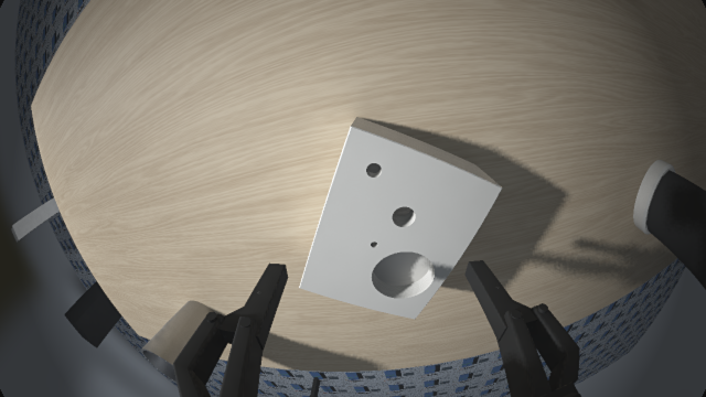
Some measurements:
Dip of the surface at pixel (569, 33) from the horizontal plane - 0°
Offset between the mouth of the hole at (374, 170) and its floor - 7 mm
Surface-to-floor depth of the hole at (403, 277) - 12 mm
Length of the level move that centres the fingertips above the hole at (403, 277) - 29 mm
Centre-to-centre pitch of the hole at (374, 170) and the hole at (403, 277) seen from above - 70 mm
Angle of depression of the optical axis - 65°
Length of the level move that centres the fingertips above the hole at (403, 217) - 22 mm
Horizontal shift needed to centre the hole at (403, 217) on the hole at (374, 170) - 30 mm
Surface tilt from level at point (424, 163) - 0°
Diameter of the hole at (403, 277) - 39 mm
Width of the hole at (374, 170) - 8 mm
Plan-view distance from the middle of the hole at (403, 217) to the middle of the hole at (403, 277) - 42 mm
